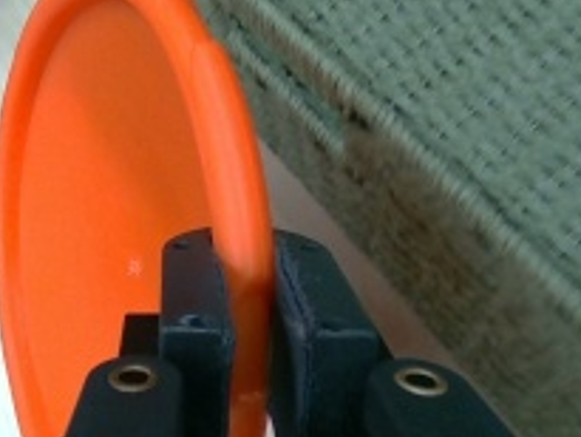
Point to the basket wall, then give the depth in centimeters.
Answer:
(539,106), 31.8 centimeters

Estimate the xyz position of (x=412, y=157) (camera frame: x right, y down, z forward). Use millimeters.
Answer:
(34, -18, 188)

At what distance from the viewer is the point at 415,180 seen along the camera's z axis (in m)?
0.195

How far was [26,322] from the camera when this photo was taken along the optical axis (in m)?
0.229

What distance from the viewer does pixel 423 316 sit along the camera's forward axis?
0.280 meters

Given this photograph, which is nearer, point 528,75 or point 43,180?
point 43,180

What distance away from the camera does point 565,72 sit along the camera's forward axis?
0.323 m

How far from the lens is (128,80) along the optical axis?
0.564 ft

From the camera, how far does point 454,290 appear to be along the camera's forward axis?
227mm

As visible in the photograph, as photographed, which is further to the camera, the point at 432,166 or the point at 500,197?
the point at 500,197

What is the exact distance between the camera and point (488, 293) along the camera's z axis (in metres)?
0.203

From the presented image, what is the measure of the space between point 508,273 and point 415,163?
4.0 cm

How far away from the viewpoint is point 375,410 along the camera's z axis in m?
0.069

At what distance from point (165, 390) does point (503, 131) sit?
10.97 inches

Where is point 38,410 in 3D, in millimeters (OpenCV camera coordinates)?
(-96, 73, 221)

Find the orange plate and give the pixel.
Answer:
[117,219]

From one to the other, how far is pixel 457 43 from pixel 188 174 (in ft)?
0.726

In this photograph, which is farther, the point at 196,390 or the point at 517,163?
the point at 517,163
